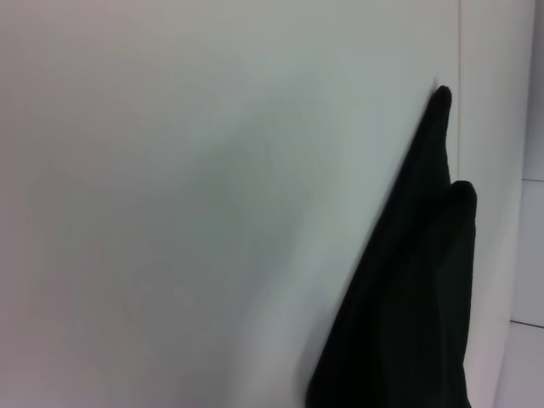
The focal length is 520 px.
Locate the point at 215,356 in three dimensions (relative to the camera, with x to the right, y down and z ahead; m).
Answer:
(-0.013, 0.038, 0.132)

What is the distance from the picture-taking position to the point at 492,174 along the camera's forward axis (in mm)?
599

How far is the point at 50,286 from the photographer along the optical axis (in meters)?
0.086

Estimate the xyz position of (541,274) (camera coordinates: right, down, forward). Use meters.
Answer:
(0.581, 0.142, 1.107)

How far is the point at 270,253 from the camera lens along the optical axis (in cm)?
15.2

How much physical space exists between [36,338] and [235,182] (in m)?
0.061

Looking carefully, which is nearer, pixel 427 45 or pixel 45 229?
pixel 45 229

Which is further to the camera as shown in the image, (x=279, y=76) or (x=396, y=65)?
(x=396, y=65)

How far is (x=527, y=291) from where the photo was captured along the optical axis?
1.148 metres

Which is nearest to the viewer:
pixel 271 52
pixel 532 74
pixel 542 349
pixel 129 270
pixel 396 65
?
pixel 129 270

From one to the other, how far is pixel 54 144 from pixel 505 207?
79.9cm

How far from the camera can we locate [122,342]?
102 mm

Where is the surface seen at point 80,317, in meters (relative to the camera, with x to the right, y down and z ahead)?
(-0.033, 0.020, 0.092)

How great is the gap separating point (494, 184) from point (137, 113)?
23.86 inches

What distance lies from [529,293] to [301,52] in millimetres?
1169

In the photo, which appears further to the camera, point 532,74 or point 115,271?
point 532,74

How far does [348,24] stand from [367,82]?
0.030 metres

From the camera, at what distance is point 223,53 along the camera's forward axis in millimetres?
120

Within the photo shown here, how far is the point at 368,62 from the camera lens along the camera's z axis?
20.5cm

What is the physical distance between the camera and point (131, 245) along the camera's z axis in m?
0.101

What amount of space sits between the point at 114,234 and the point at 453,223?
24.4cm

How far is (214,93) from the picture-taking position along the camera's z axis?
0.119 metres

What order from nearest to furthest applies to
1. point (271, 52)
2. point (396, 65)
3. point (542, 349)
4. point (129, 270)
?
point (129, 270), point (271, 52), point (396, 65), point (542, 349)
